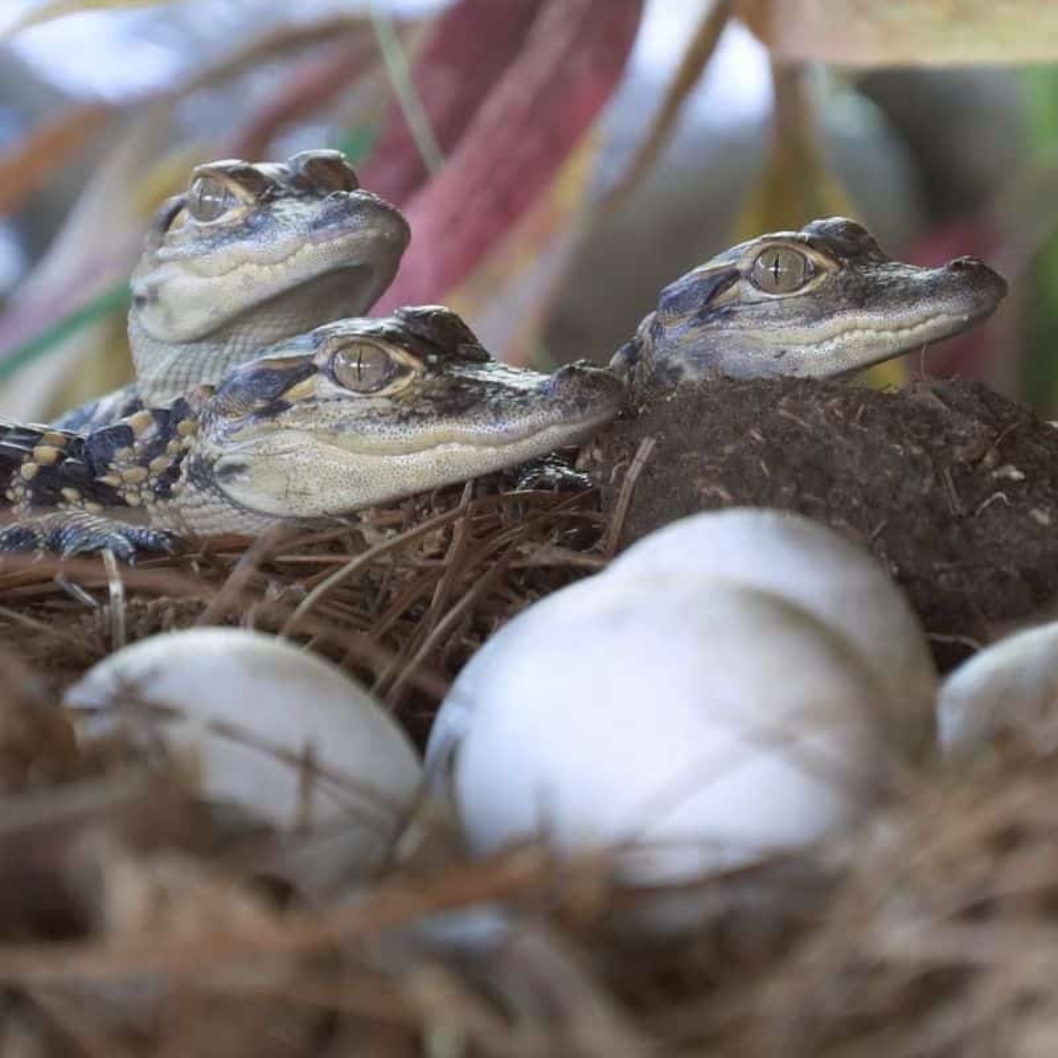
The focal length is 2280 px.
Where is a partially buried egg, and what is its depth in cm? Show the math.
Position in the image: (263, 732)
Opposite edges: (107, 657), (411, 803)
Size in the image = √((411 − 107)² + (803 − 657)²) = 337 px
True size ≈ 3.2 cm
Distance from the camera = focal length × true size / size in the image = 2280 × 3.2 / 337 = 21.6 cm
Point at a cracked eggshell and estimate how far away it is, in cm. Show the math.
Position in the image: (661, 728)
Opposite edges: (431, 735), (876, 724)
Size in the image = √((876 − 431)² + (735 − 724)²) = 445 px
True size ≈ 4.0 cm
Distance from the camera = focal length × true size / size in the image = 2280 × 4.0 / 445 = 20.5 cm
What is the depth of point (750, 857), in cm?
20.2
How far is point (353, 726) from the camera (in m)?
0.217
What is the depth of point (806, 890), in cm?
19.8
